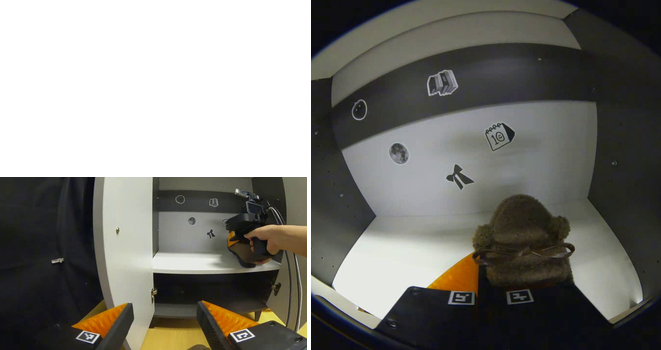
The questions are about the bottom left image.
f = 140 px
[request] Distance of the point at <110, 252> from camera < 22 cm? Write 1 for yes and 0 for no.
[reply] 1
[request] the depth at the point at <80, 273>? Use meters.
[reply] 0.896 m, roughly.
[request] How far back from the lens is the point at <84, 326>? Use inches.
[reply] Looks like 3.8 in.
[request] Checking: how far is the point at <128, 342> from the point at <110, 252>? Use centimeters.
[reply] roughly 19.6 cm
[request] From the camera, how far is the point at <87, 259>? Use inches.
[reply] Maybe 35.1 in.
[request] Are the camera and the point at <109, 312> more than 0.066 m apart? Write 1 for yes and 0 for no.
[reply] 1
